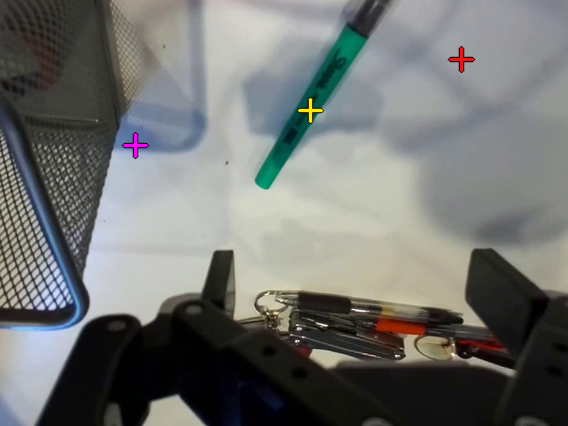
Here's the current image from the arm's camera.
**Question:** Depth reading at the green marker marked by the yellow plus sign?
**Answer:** Looks like 8 in.

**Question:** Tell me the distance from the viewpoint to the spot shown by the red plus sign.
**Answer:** It's 8 in away.

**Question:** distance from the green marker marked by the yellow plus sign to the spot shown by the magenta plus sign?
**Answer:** 4 in or so.

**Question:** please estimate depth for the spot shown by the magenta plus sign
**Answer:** It's roughly 9 in from the lens.

